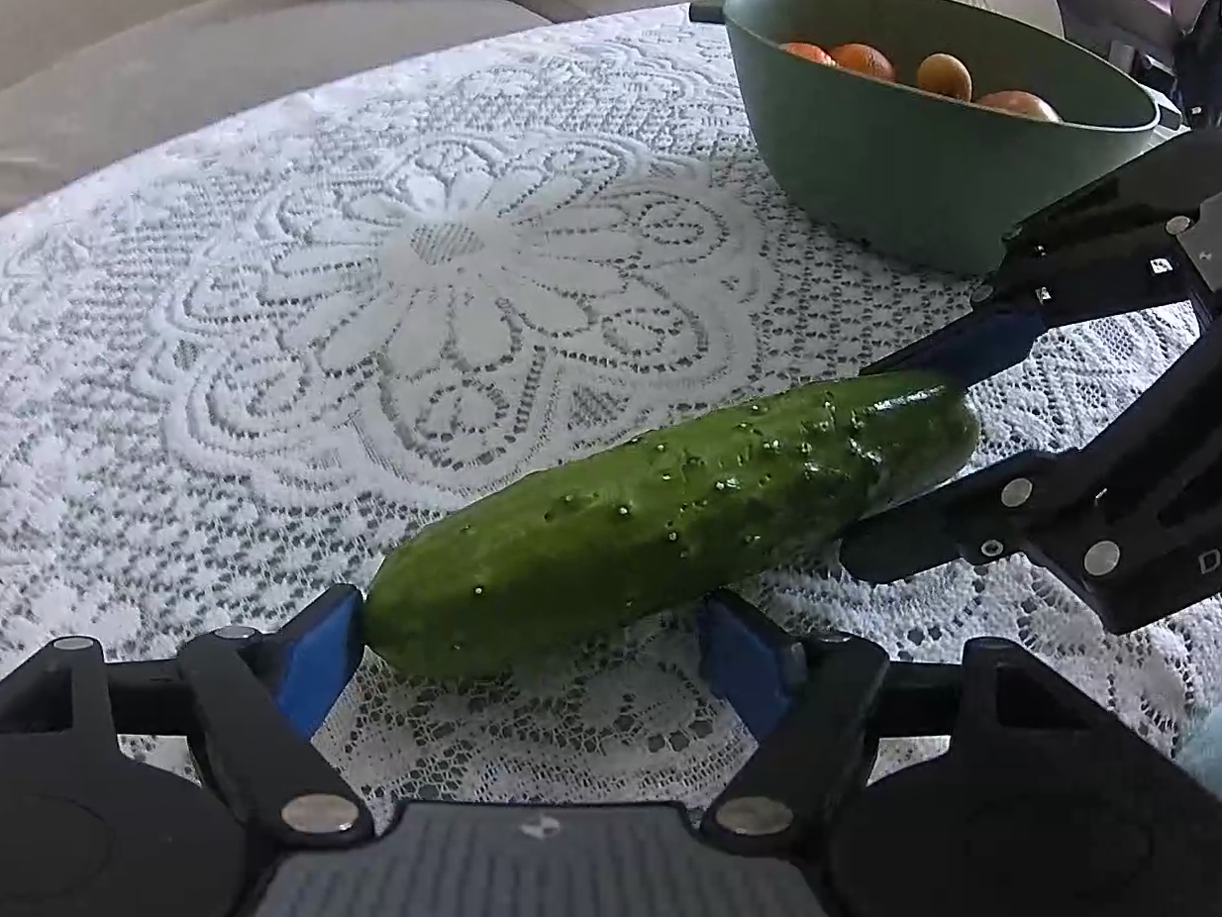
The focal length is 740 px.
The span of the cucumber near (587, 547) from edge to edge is 3cm.
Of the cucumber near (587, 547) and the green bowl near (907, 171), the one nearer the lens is the cucumber.
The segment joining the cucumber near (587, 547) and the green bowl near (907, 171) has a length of 17cm.
